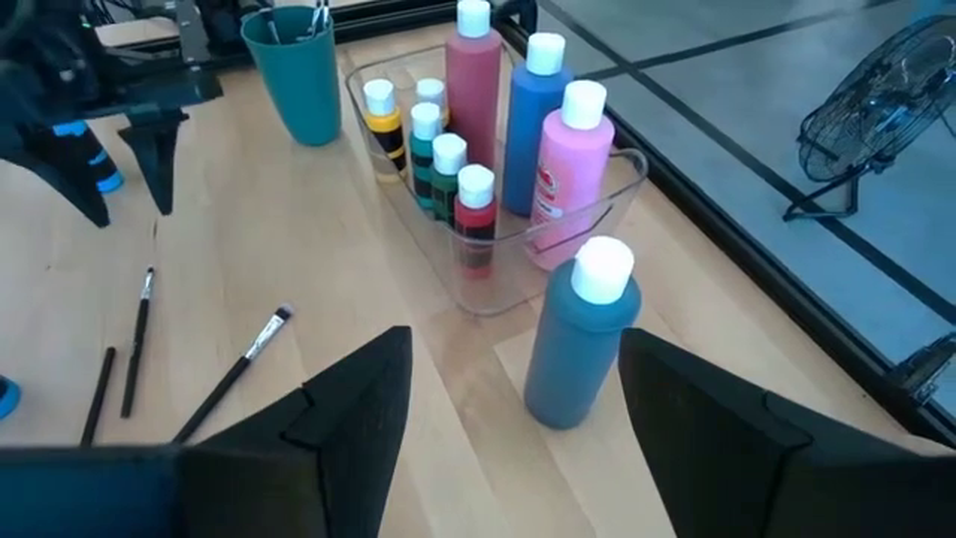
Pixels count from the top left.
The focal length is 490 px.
left/right shift for the small red paint bottle at column 475, row 203 - Left by 1.1 centimetres.
fingertip line-up move for the green bottle at column 450, row 147 - Left by 3.1 centimetres, up by 0.9 centimetres.
Camera frame vertical offset sign from the tool axis for the tall pink bottle at column 472, row 47 - Up.
sideways move to the white cap at column 602, row 269 - Right by 5.0 centimetres.
the tall pink bottle at column 472, row 47 left-right relation to gripper - Left.
